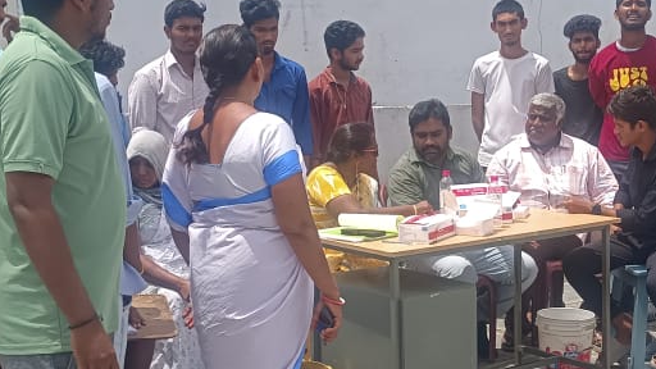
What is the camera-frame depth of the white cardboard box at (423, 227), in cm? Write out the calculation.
Edges: (398, 232), (455, 226)
True size across the line of sight ≈ 23.6 cm
Size in pixels = sqrt((455 - 398)^2 + (232 - 226)^2) = 57 px
Focal length ≈ 1020 px
Depth = focal length * true size / size in pixels = 1020 * 23.6 / 57 = 422.3 cm
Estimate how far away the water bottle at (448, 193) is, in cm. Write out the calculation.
Edges: (444, 170), (452, 215)
True size across the line of sight ≈ 22.3 cm
Size in pixels = sqrt((452 - 444)^2 + (215 - 170)^2) = 46 px
Depth = focal length * true size / size in pixels = 1020 * 22.3 / 46 = 494.5 cm
